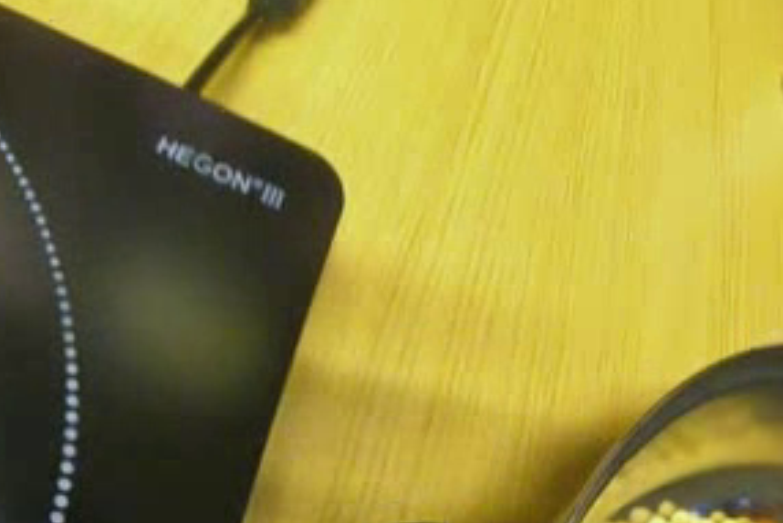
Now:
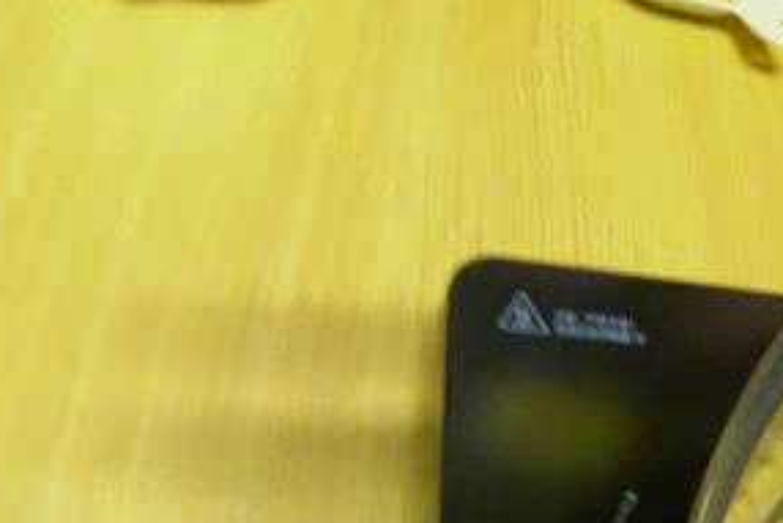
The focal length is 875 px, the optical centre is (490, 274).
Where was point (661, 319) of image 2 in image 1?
out of view
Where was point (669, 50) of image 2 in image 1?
out of view
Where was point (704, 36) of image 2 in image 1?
out of view
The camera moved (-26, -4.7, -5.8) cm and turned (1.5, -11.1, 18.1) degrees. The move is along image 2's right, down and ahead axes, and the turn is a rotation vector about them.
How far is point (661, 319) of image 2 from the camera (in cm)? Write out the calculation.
Match in image 1: out of view, so can't triangulate
Depth by eye ≈ 24.2 cm
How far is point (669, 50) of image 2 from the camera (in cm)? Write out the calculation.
Match in image 1: out of view, so can't triangulate
Depth by eye ≈ 41.0 cm
